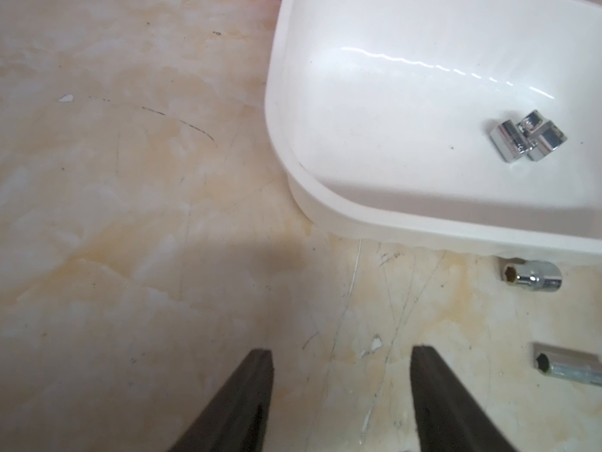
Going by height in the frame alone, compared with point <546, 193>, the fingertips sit lower.
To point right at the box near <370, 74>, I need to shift 0.02 m right and 0.07 m up.
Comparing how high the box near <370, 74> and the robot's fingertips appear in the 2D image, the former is higher.
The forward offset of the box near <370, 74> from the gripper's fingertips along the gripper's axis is 0.17 m.
